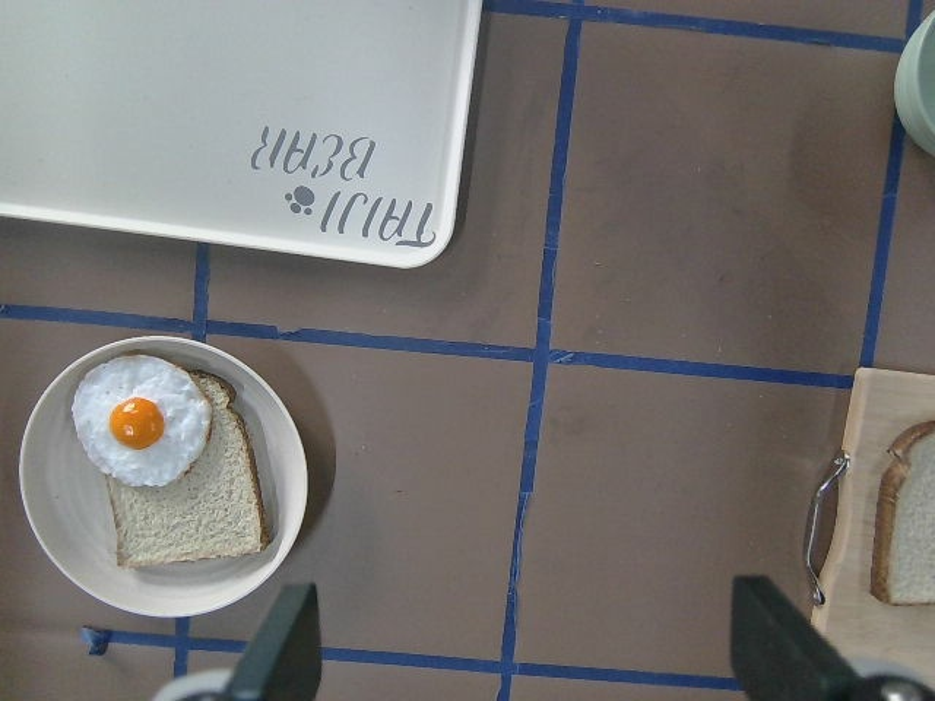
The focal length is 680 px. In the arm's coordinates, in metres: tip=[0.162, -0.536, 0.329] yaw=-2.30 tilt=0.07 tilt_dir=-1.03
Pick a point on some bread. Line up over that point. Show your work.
Bread: at (903, 541)
Where the gripper would land: (479, 411)
Error right in the image ≈ 0.298 m
Error up in the image ≈ -0.097 m
Image right, in the arm's axes = (cos(yaw), sin(yaw)) = (cos(-2.30), sin(-2.30)) = (-0.666, -0.746)
Image up, in the arm's axes = (-sin(yaw), cos(yaw)) = (0.746, -0.666)
Move = error right × image right + error up × image up = 0.298 × (-0.666, -0.746) + (-0.097) × (0.746, -0.666) = (-0.271, -0.158) m
Target = tip + move = (0.162, -0.536) + (-0.271, -0.158) = (-0.109, -0.694) m
Length of the move = √((-0.271)² + (-0.158)²) = 0.314 m
Lined up before moving (within 0.02 m)? 0.314 ≥ 0.02, so no
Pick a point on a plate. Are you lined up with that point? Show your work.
Plate: at (63, 488)
Where the gripper would land: (479, 411)
Error right in the image ≈ -0.296 m
Error up in the image ≈ -0.046 m
Image right, in the arm's axes = (cos(yaw), sin(yaw)) = (cos(-2.30), sin(-2.30)) = (-0.666, -0.746)
Image up, in the arm's axes = (-sin(yaw), cos(yaw)) = (0.746, -0.666)
Move = error right × image right + error up × image up = -0.296 × (-0.666, -0.746) + (-0.046) × (0.746, -0.666) = (0.163, 0.251) m
Target = tip + move = (0.162, -0.536) + (0.163, 0.251) = (0.325, -0.285) m
Length of the move = √(0.163² + 0.251²) = 0.299 m
Lined up (within 0.02 m)? 0.299 ≥ 0.02, so no
